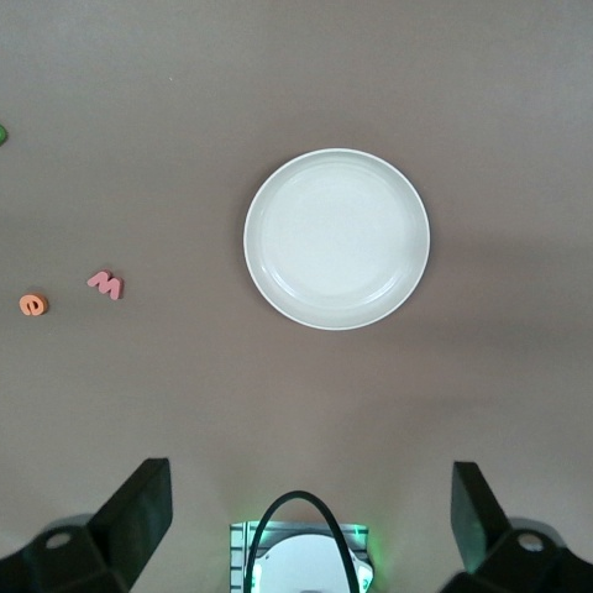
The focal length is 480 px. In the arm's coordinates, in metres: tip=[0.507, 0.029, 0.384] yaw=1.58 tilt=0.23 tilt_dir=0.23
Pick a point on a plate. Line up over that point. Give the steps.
Plate: pixel (337, 227)
Where the gripper would land: (315, 236)
Error right in the image ≈ 0.024 m
Error up in the image ≈ 0.009 m
Image right, in the arm's axes = (cos(yaw), sin(yaw)) = (cos(1.58), sin(1.58)) = (-0.009, 1.000)
Image up, in the arm's axes = (-sin(yaw), cos(yaw)) = (-1.000, -0.009)
Move = error right × image right + error up × image up = 0.024 × (-0.009, 1.000) + 0.009 × (-1.000, -0.009) = (-0.009, 0.024) m
Goal = tip + move = (0.507, 0.029) + (-0.009, 0.024) = (0.498, 0.053) m
Distance to move = √((-0.009)² + 0.024²) = 0.026 m
Lined up already (within 0.02 m)? 0.026 ≥ 0.02, so no
